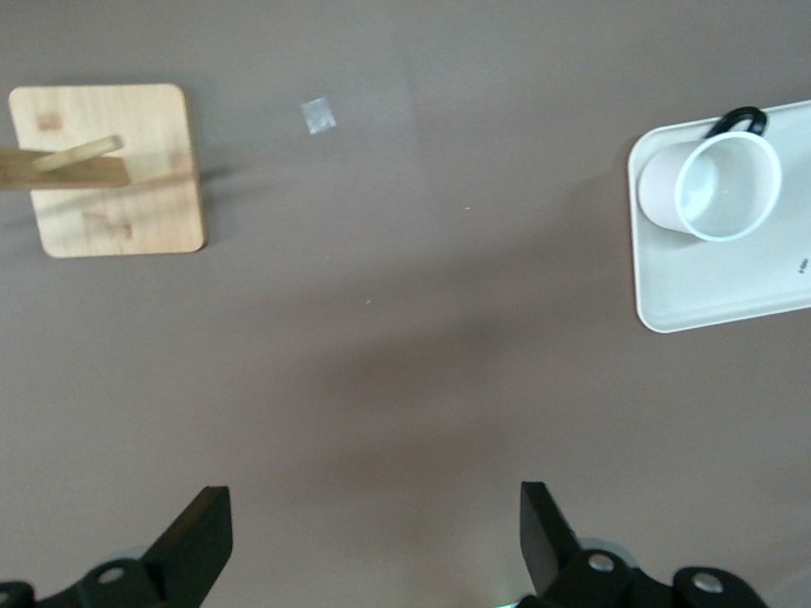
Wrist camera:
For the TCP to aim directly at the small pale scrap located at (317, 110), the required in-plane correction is eight centimetres to the left and twenty-three centimetres up.
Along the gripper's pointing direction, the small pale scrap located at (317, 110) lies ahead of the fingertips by thirty-four centimetres.
